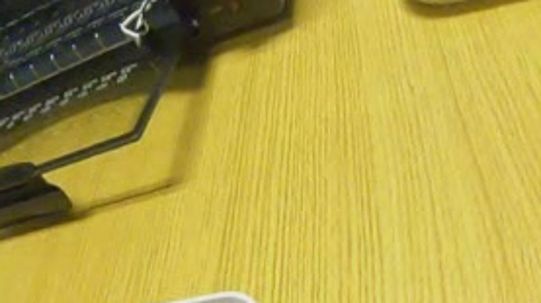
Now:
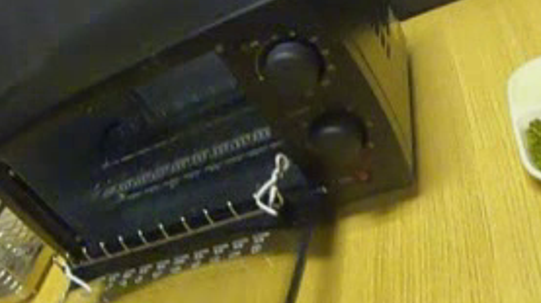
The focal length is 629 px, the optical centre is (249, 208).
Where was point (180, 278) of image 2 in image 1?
[49, 118]
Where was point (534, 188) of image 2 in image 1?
[405, 10]
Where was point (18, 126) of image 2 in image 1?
out of view
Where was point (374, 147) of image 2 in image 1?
out of view
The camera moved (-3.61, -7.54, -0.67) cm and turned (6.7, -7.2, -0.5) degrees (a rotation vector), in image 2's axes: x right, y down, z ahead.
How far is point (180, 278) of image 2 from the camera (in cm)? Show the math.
Match in image 1: (49, 118)
Lens distortion: too large to triangulate
Estimated depth ≈ 46.1 cm
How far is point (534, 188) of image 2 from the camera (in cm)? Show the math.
Match in image 1: (405, 10)
Lens distortion: too large to triangulate
Estimated depth ≈ 36.6 cm
